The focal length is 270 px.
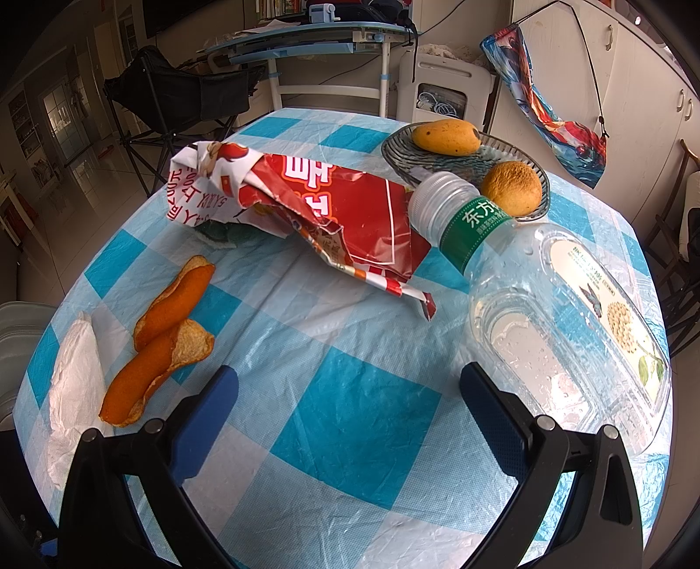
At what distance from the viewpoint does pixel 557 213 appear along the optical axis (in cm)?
17.9

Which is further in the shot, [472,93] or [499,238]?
[472,93]

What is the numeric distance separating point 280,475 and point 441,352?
0.294ft

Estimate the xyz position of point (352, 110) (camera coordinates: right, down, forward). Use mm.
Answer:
(15, -962, 1180)

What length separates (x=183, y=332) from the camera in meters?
0.112

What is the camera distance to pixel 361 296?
13.6 cm

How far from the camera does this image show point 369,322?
5.03 inches

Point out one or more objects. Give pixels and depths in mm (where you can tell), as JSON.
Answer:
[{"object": "mango", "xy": [446, 137], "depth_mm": 196}, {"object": "blue-checked tablecloth", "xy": [350, 420], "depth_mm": 102}, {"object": "tissue", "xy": [72, 394]}, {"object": "clear plastic bottle", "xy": [547, 307]}, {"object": "glass plate", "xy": [442, 164]}, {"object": "orange peels", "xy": [158, 329], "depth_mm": 109}]

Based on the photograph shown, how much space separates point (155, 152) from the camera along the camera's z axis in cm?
127.1

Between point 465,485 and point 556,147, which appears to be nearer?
point 465,485

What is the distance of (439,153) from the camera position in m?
0.213

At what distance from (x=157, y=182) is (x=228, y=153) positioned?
134.2 cm

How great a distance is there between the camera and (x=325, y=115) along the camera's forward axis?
273 mm

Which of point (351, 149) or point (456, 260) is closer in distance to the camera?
point (456, 260)

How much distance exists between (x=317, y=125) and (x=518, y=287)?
271 mm

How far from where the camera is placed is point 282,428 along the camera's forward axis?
0.328 ft

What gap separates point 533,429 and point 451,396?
0.154 ft

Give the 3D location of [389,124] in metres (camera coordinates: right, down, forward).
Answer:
(0.044, -0.188, 0.255)
